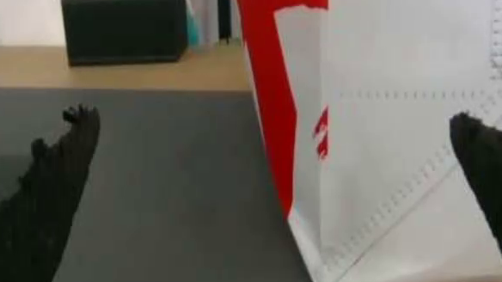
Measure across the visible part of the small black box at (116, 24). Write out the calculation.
True size: about 21.1 cm
Edges: (64, 27), (185, 22)
Size in the image = sqrt((185 - 64)^2 + (27 - 22)^2) = 121 px
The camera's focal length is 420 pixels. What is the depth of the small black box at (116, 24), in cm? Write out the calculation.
Distance = focal length * true size / size in the image = 420 * 21.1 / 121 = 73.2 cm
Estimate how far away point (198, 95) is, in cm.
58.7
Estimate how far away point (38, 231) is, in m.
0.09
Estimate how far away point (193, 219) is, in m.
0.34
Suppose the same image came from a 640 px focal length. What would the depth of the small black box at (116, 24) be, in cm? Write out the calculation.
Distance = focal length * true size / size in the image = 640 * 21.1 / 121 = 111.6 cm
